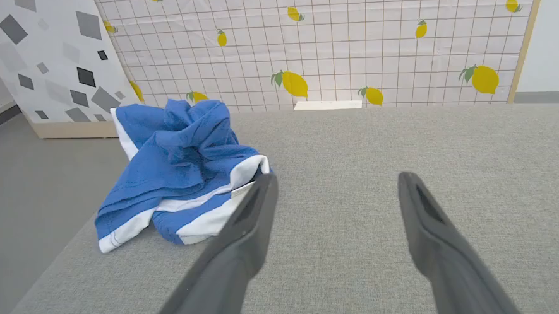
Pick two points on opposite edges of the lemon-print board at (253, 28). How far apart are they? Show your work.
Physical span ≈ 125.1 cm
Opposite edges: (105, 28), (529, 28)
Span in pixels = 529 − 105 = 424 px
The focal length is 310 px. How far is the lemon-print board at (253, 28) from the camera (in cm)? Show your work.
Distance from the camera = focal length × physical span ÷ span in pixels = 310 × 125.1 ÷ 424 = 91.5 cm
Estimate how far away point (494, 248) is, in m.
0.25
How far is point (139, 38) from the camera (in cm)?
95.3
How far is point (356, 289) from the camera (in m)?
0.24
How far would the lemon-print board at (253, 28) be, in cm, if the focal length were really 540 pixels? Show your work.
Distance from the camera = focal length × physical span ÷ span in pixels = 540 × 125.1 ÷ 424 = 159.3 cm
